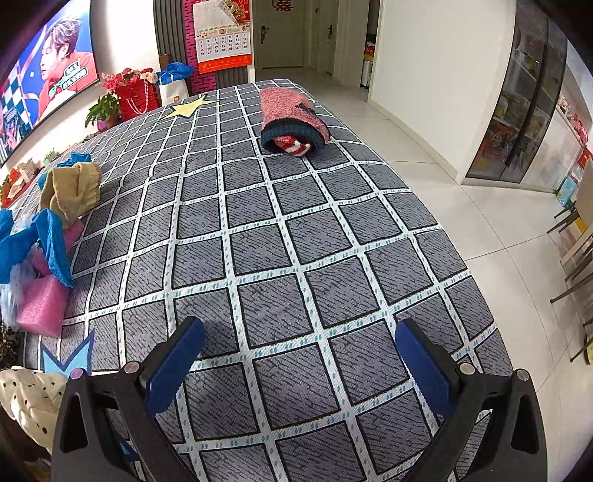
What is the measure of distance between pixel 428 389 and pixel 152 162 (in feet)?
1.04

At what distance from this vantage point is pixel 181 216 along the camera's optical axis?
0.16m

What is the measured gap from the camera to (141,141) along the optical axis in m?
0.26

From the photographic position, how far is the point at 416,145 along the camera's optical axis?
55.18 inches

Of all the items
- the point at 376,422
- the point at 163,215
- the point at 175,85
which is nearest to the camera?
the point at 376,422

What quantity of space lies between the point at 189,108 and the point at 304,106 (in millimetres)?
282

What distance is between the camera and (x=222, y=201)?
17.1 cm

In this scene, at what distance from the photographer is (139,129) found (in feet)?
0.97

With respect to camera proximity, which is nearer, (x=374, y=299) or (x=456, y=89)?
(x=374, y=299)

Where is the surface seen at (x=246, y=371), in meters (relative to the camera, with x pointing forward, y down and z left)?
(0.100, 0.058, 0.026)

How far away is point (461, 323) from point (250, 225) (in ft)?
0.51

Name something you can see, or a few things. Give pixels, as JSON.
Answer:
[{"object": "dark band", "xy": [293, 122]}]

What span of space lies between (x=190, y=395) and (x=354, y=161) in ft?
0.73

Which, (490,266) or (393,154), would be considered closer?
(490,266)

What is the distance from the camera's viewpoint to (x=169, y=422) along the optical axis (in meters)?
0.08

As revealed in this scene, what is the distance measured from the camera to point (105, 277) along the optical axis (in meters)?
0.13

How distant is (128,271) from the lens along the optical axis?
13.1cm

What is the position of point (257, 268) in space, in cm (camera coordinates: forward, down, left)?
(13.5, 0.9, 2.5)
